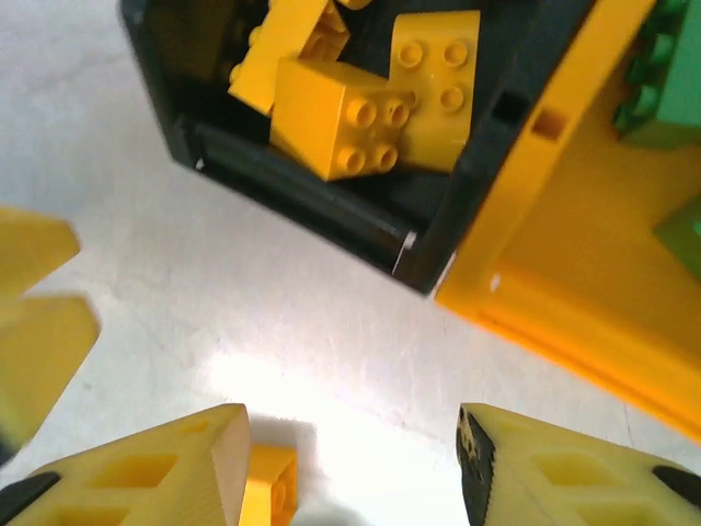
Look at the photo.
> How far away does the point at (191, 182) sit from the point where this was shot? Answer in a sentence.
The camera is 8.4 inches from the point at (191, 182).
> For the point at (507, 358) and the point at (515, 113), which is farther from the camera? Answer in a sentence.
The point at (507, 358), it's more distant.
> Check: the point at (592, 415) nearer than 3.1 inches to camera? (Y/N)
N.
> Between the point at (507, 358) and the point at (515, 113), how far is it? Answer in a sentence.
It's about 4.4 inches.
